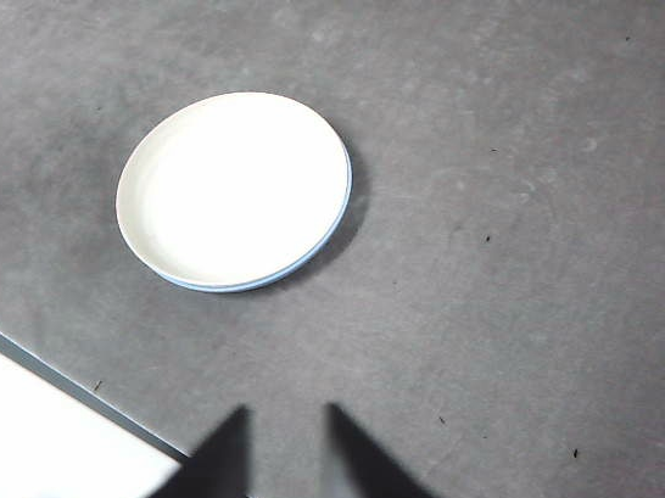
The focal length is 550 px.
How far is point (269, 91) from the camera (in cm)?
55.5
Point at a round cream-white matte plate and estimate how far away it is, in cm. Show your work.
Position in the image: (235, 188)
Endpoints: (155, 269), (313, 111)
Span in the image = sqrt((313 - 155)^2 + (269 - 111)^2) = 223 px
Actual span: about 19.6 cm
Distance from the camera = focal length * actual span / span in the image = 550 * 19.6 / 223 = 48.3 cm
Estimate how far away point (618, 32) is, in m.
0.49
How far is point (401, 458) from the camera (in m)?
0.37
